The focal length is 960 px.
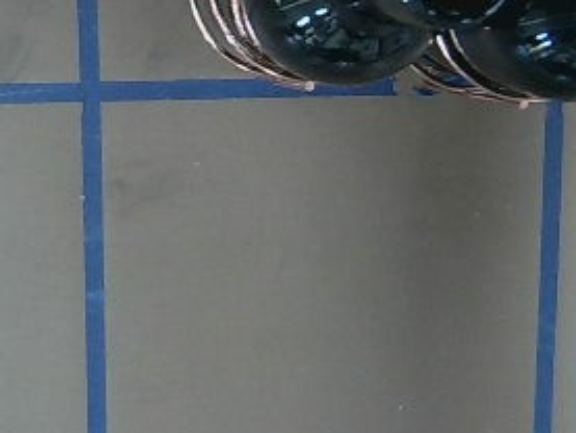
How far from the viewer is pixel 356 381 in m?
0.520

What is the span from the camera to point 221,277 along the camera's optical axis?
496 mm

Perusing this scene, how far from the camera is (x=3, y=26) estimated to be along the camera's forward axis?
452 mm

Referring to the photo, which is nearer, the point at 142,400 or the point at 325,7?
the point at 325,7

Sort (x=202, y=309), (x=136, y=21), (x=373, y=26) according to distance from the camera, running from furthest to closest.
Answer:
(x=202, y=309) → (x=136, y=21) → (x=373, y=26)

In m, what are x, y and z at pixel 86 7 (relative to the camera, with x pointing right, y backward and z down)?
(-0.098, -0.459, -0.102)

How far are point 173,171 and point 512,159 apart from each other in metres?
0.175

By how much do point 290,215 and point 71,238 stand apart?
0.112 meters

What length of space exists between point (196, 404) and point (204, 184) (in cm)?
11.6

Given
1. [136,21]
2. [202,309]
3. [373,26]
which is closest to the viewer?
[373,26]

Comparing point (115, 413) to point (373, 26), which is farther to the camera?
point (115, 413)

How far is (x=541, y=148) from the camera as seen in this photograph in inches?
20.34

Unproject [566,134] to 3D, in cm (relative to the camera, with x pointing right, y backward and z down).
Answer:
(14.3, -51.8, -4.3)

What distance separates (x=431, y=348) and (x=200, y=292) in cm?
12.6

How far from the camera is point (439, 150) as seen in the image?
50.6cm

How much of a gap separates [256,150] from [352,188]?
0.175 feet

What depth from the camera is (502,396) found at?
53.7cm

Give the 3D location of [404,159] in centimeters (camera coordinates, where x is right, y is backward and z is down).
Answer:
(5.9, -50.3, -3.0)

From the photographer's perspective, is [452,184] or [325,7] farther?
[452,184]

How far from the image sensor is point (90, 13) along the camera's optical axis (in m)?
0.460

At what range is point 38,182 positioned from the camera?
1.540 ft

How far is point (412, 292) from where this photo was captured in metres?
0.517

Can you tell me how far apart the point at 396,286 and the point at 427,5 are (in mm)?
296
